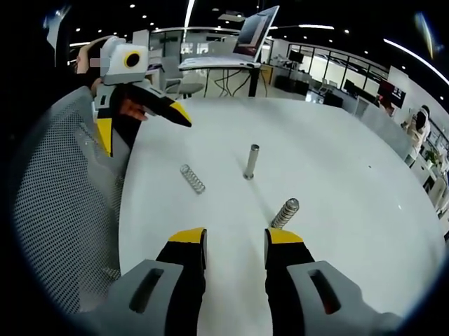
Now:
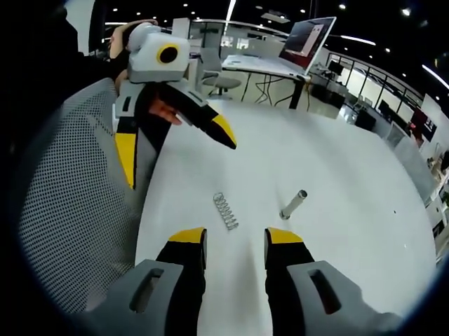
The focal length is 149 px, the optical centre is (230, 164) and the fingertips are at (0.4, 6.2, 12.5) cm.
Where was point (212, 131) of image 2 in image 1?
[170, 115]
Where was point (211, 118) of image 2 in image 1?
[169, 105]
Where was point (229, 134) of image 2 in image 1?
[184, 114]
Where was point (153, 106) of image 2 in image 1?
[123, 107]
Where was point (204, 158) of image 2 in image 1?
[170, 143]
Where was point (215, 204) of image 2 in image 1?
[183, 175]
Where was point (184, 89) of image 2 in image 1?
[147, 86]
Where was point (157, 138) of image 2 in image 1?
[129, 137]
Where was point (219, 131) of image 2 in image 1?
[176, 114]
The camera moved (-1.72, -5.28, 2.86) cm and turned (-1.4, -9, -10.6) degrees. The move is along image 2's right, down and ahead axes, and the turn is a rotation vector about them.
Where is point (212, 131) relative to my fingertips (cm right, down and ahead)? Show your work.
Match in image 1: (170, 115)
Lens distortion: too large to triangulate
Depth ≈ 18.7 cm
Right of the camera ≈ -2.4 cm
Down from the camera ≈ -4.3 cm
Offset = (right, down, depth) - fingertips = (-2.4, -4.3, 18.7) - (0.4, 6.2, 12.5) = (-2.8, -10.5, 6.2) cm
Would closing now pinch that exact spot? no
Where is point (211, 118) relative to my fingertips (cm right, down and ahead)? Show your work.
Match in image 1: (169, 105)
Lens distortion: too large to triangulate
Depth ≈ 18.2 cm
Right of the camera ≈ -2.4 cm
Down from the camera ≈ -5.8 cm
Offset = (right, down, depth) - fingertips = (-2.4, -5.8, 18.2) - (0.4, 6.2, 12.5) = (-2.8, -12.0, 5.7) cm
Would closing now pinch that exact spot? no
